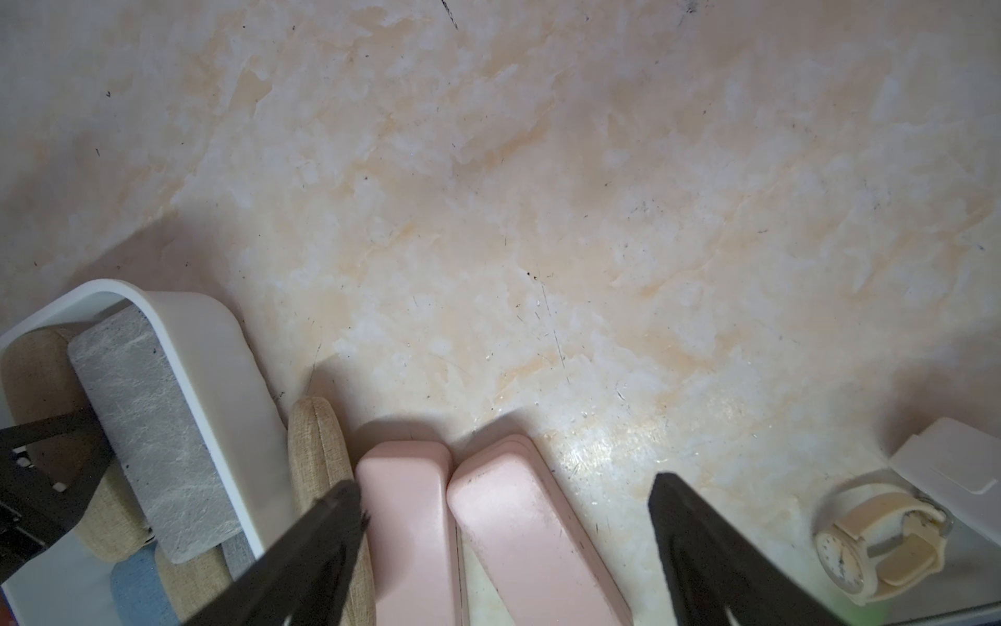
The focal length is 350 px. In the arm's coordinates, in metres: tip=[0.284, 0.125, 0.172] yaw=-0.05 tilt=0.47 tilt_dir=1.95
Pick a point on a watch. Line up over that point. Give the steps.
Watch: pixel (870, 570)
Going straight down, the gripper lands at: (552, 373)
Gap right in the image ≈ 0.185 m
Gap up in the image ≈ -0.093 m
Image right, in the arm's axes = (cos(yaw), sin(yaw)) = (cos(-0.05), sin(-0.05)) = (0.999, -0.050)
Image up, in the arm's axes = (-sin(yaw), cos(yaw)) = (0.050, 0.999)
Move = gap right × image right + gap up × image up = 0.185 × (0.999, -0.050) + (-0.093) × (0.050, 0.999) = (0.180, -0.102) m
Target = tip + move = (0.284, 0.125) + (0.180, -0.102) = (0.464, 0.023) m
Length of the move = √(0.180² + (-0.102)²) = 0.207 m
Lined up to begin with (within 0.02 m)? 0.207 ≥ 0.02, so no
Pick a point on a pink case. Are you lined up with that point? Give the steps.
Pink case: pixel (509, 505)
Going straight down, the gripper lands at: (552, 373)
Gap right in the image ≈ -0.026 m
Gap up in the image ≈ -0.080 m
Image right, in the arm's axes = (cos(yaw), sin(yaw)) = (cos(-0.05), sin(-0.05)) = (0.999, -0.050)
Image up, in the arm's axes = (-sin(yaw), cos(yaw)) = (0.050, 0.999)
Move = gap right × image right + gap up × image up = -0.026 × (0.999, -0.050) + (-0.080) × (0.050, 0.999) = (-0.030, -0.079) m
Target = tip + move = (0.284, 0.125) + (-0.030, -0.079) = (0.254, 0.046) m
Length of the move = √((-0.030)² + (-0.079)²) = 0.085 m
Lined up (within 0.02 m)? 0.085 ≥ 0.02, so no
